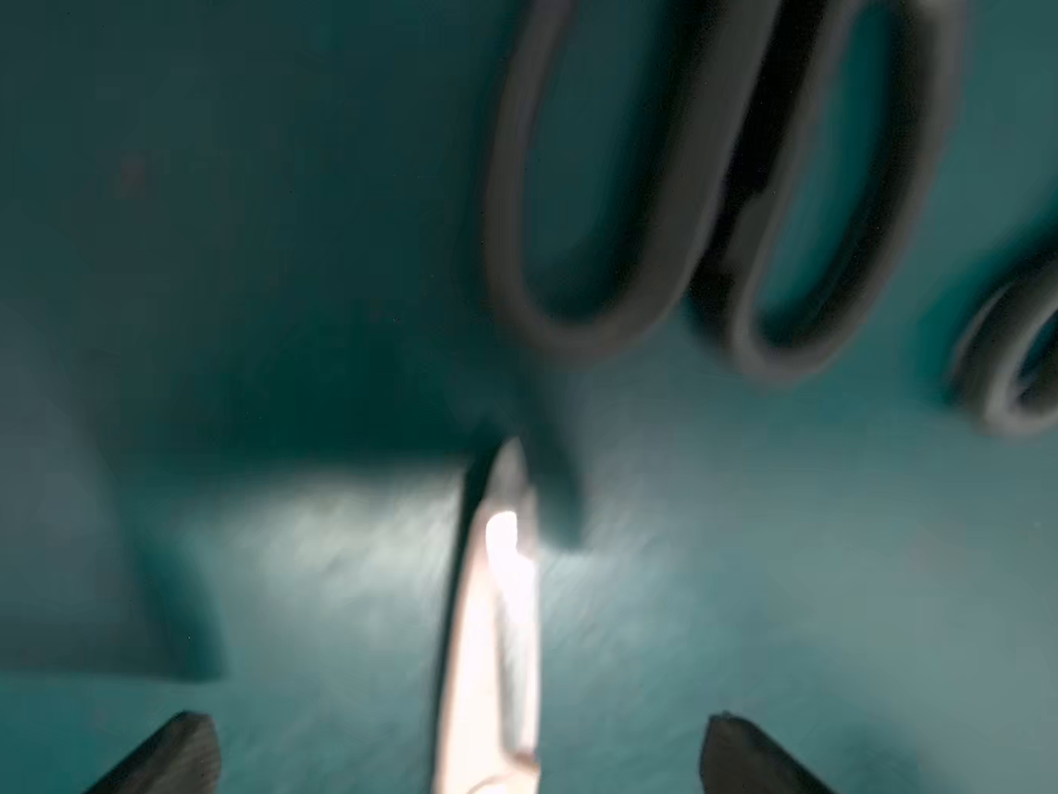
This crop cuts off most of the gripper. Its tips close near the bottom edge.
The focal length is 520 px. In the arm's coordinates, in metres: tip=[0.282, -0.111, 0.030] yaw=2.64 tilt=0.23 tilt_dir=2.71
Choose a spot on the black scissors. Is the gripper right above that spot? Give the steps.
Black scissors: pixel (772, 47)
Going straight down, the gripper lands at: (440, 659)
Offset right in the picture ~ 0.048 m
Offset up in the picture ~ 0.103 m
Picture right, in the arm's axes = (cos(yaw), sin(yaw)) = (cos(2.64), sin(2.64)) = (-0.877, 0.481)
Picture up, in the arm's axes = (-sin(yaw), cos(yaw)) = (-0.481, -0.877)
Move = offset right * picture right + offset up * picture up = 0.048 * (-0.877, 0.481) + 0.103 * (-0.481, -0.877) = (-0.092, -0.067) m
Target = tip + move = (0.282, -0.111) + (-0.092, -0.067) = (0.190, -0.178) m
Distance to move = sqrt((-0.092)**2 + (-0.067)**2) = 0.114 m
Lined up (within 0.02 m)? 0.114 >= 0.02, so no
